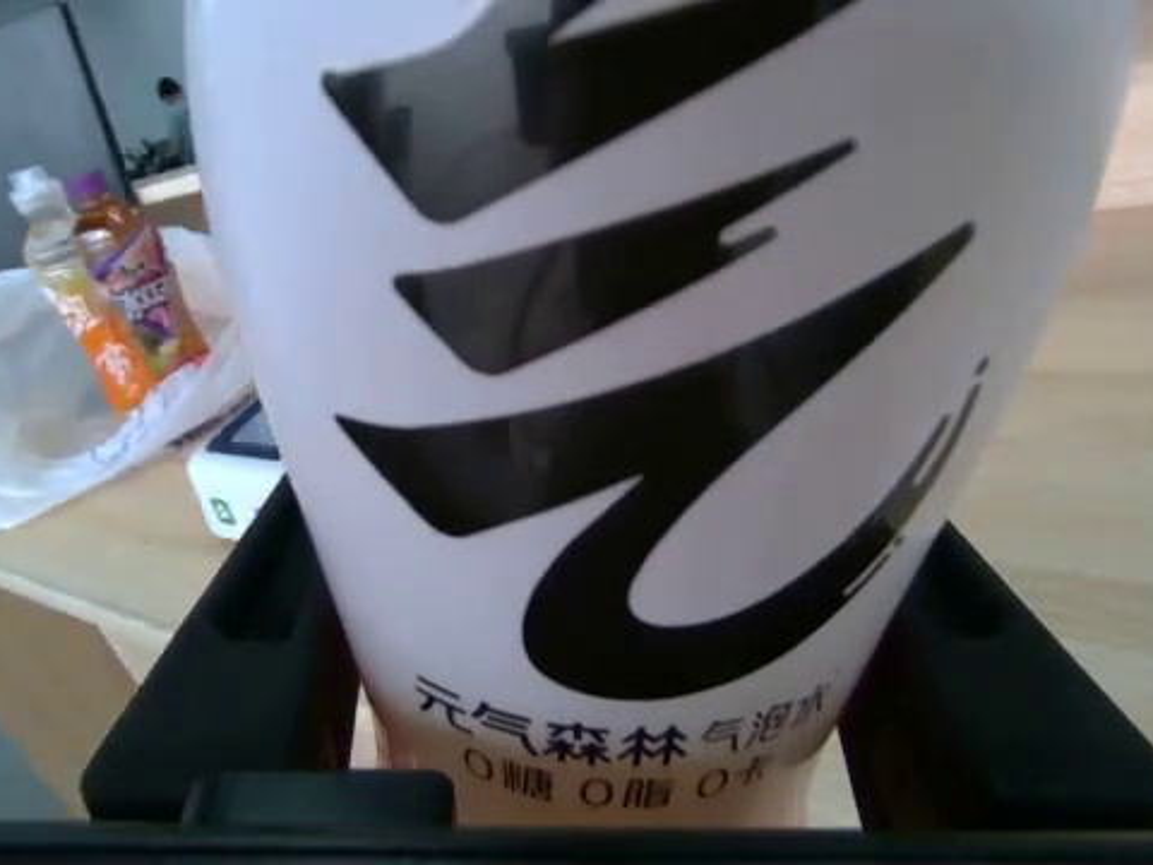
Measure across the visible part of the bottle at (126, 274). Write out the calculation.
Real span: about 5.5 cm
Edges: (99, 286), (167, 257)
Span in the image = sqrt((167 - 99)^2 + (286 - 257)^2) = 74 px
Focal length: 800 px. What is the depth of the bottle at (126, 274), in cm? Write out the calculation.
Distance from the camera = focal length * real span / span in the image = 800 * 5.5 / 74 = 59.5 cm
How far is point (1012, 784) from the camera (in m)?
0.065
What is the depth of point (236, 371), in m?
0.647
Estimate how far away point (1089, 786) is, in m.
0.064
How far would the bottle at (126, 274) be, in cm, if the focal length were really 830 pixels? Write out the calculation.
Distance from the camera = focal length * real span / span in the image = 830 * 5.5 / 74 = 61.7 cm
